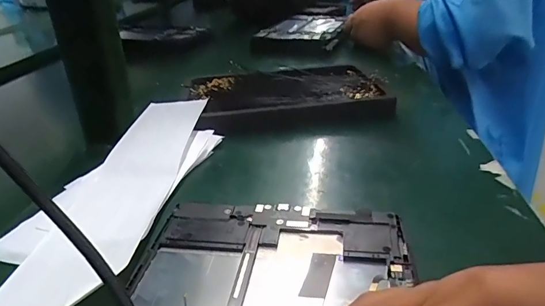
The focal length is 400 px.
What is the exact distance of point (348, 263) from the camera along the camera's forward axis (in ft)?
0.737

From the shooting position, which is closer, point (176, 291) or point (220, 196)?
point (176, 291)

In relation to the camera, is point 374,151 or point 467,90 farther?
point 467,90

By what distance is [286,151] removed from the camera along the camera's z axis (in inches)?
15.25

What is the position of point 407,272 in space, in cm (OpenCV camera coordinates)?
(7.2, 6.4, 21.5)

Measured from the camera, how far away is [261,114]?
0.439 meters

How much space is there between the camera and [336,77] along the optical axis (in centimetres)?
54.9

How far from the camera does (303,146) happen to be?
39.6cm

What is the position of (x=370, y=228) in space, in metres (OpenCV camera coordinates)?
(0.060, 0.046, 0.247)

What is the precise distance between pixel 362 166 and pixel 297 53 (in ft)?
1.377

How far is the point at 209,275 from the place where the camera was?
0.222 meters

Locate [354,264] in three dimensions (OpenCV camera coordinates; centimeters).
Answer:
(4.6, 6.2, 22.4)

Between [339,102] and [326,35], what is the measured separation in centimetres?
32.3

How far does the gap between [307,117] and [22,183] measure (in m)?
0.319

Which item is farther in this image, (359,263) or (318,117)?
(318,117)

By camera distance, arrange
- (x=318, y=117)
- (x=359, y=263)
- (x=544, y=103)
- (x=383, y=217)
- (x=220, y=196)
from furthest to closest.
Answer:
1. (x=544, y=103)
2. (x=318, y=117)
3. (x=220, y=196)
4. (x=383, y=217)
5. (x=359, y=263)

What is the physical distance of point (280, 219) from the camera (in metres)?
0.256

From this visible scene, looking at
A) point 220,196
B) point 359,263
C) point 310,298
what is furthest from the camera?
point 220,196

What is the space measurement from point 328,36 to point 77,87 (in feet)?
1.549

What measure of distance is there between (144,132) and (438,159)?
28.6cm

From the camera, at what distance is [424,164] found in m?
0.368

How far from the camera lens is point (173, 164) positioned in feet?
1.191

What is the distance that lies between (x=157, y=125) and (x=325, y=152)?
0.572ft
